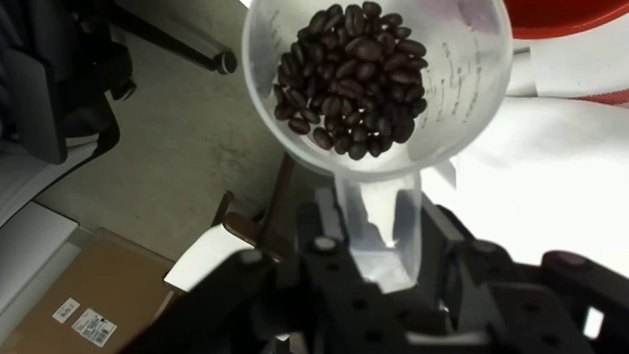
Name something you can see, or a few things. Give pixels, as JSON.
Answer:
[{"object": "clear jug", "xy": [456, 102]}]

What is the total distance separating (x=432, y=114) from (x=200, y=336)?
12.1 centimetres

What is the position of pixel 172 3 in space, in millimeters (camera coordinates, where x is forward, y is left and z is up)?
(1448, 424, 520)

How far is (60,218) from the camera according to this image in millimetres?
2547

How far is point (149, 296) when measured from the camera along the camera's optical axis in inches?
95.43

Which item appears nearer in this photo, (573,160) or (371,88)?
(371,88)

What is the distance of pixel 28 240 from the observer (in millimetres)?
2428

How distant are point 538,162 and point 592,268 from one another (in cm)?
28.4

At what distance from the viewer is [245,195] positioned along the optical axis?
6.497 feet

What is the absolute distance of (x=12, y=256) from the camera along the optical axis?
2361 mm

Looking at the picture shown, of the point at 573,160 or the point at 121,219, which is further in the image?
the point at 121,219

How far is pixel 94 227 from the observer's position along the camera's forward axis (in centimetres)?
257.3

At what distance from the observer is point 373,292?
0.341 feet

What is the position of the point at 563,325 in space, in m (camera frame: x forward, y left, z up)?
(0.098, -0.046, -0.028)

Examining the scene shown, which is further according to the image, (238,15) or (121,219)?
(121,219)

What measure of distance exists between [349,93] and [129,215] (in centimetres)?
241.3

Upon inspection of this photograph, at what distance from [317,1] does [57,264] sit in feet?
9.126

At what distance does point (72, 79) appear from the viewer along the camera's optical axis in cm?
77.9
